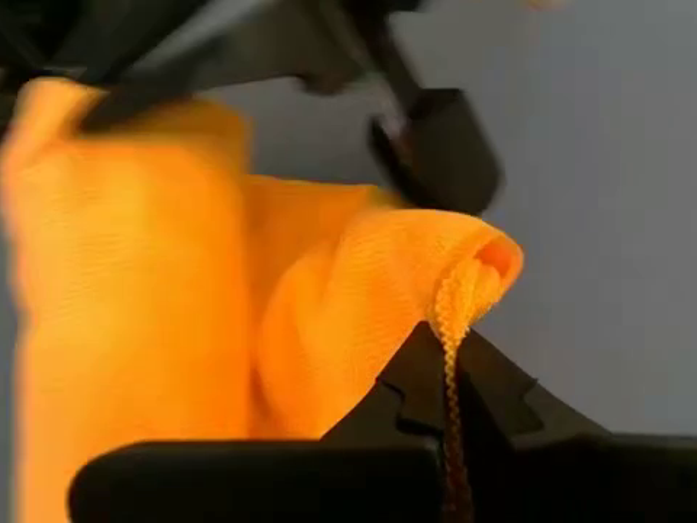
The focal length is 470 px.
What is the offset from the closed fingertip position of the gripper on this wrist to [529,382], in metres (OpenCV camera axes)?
(0.008, 0.000, -0.034)

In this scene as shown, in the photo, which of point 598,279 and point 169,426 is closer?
point 169,426

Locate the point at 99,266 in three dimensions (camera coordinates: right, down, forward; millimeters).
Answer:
(-71, 1, 142)

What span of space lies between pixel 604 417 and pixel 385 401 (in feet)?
0.539

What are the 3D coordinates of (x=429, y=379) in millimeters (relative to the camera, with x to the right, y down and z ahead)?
(13, 19, 75)

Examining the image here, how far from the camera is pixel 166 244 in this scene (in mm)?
150

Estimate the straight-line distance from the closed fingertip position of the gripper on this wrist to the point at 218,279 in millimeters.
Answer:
81

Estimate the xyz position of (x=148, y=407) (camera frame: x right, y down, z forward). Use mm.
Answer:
(-55, 40, 136)

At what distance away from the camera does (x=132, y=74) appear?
14.7 centimetres

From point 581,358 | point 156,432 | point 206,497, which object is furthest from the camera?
point 581,358

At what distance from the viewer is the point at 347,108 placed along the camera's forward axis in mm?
235

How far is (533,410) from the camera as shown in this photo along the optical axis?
0.064m

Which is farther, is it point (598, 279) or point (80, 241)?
point (598, 279)

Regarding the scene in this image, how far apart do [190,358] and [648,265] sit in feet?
0.686

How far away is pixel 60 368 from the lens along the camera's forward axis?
0.134m

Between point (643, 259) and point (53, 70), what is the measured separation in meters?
0.283

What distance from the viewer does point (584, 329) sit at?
0.202m

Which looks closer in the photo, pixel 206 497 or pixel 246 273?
pixel 206 497

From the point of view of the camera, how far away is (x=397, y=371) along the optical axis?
3.10 inches

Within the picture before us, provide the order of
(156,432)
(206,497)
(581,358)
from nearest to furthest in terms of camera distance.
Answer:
(206,497) < (156,432) < (581,358)

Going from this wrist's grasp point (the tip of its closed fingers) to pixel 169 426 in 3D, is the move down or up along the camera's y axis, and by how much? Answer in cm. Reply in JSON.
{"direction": "down", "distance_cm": 2.7}

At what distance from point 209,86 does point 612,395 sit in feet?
0.645

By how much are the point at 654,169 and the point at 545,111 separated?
0.220 ft

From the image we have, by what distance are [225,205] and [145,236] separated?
0.028 metres

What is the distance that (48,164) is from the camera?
5.86 inches

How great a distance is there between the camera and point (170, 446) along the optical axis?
3.7cm

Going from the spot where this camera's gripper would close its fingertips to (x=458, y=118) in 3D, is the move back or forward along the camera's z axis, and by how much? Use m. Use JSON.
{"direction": "forward", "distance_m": 0.056}
